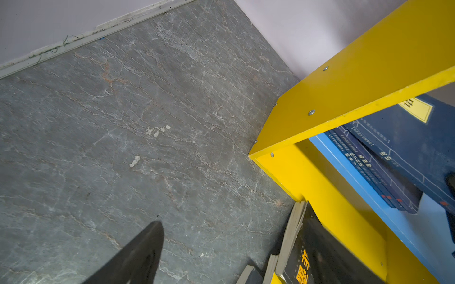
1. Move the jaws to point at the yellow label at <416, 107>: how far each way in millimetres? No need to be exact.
right by 292 / up by 19
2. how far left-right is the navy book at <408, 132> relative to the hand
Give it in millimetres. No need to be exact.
right by 272
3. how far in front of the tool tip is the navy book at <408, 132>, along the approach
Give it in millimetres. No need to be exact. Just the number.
156
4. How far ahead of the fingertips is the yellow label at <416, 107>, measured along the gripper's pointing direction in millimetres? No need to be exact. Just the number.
179
